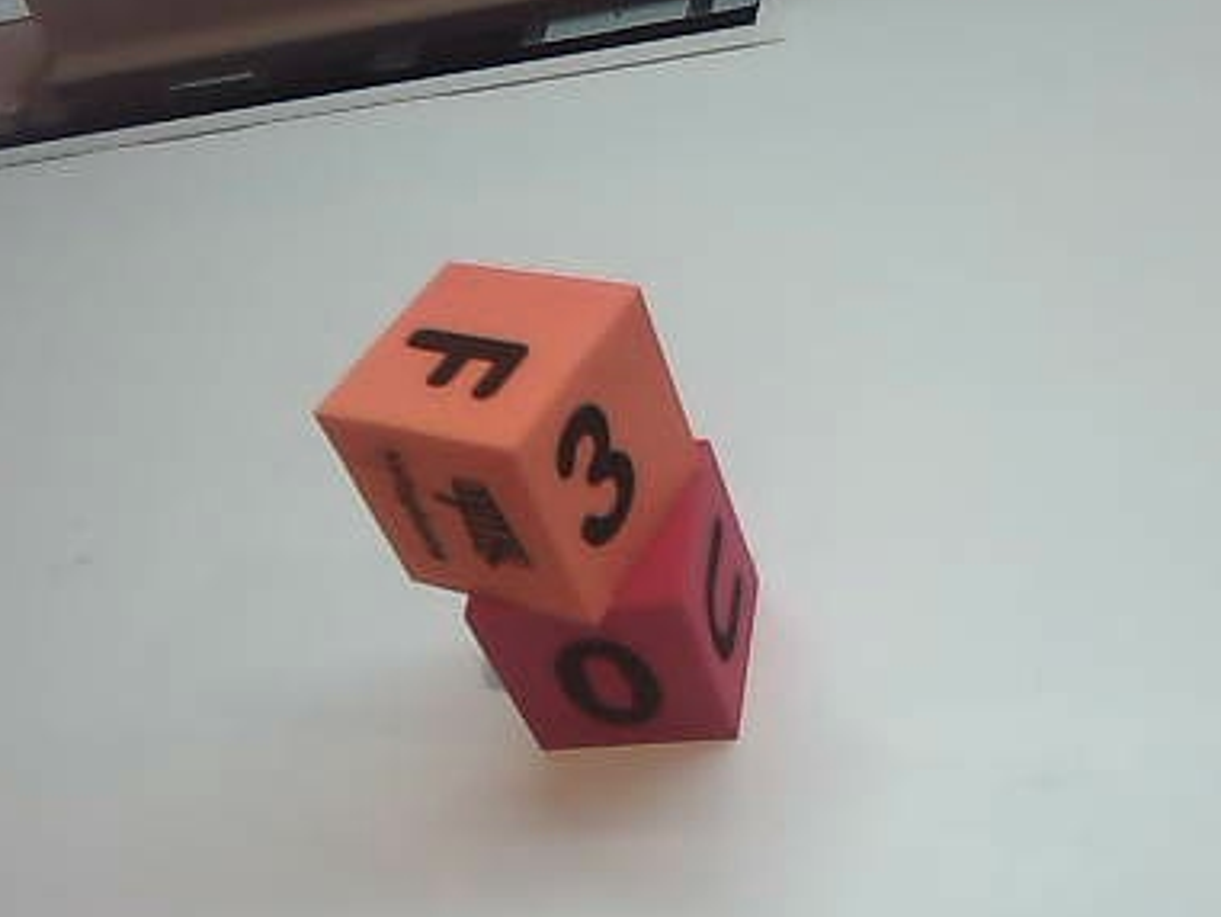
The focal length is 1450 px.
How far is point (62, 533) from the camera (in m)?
0.457
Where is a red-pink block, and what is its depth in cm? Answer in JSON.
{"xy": [645, 678], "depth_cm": 32.7}
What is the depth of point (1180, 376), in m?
0.388
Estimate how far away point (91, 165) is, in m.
0.632
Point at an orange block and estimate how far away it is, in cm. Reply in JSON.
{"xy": [511, 431], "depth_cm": 27.4}
